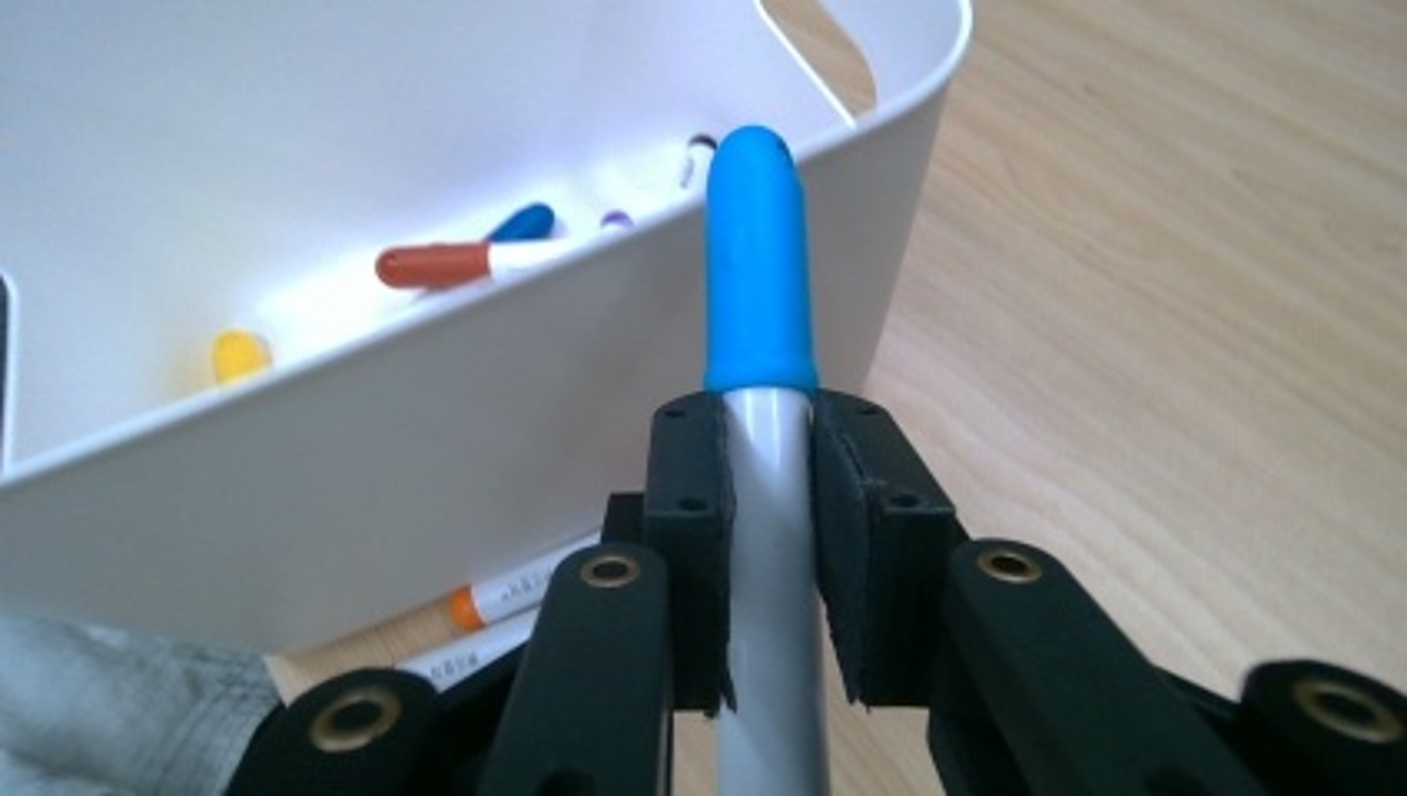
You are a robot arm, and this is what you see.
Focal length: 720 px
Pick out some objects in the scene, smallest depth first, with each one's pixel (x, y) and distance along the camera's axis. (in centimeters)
- white plastic bin: [220, 429], 12.4 cm
- orange marker: [492, 601], 23.1 cm
- gray fabric: [84, 711], 26.6 cm
- orange marker: [403, 266], 27.4 cm
- yellow marker: [237, 356], 28.1 cm

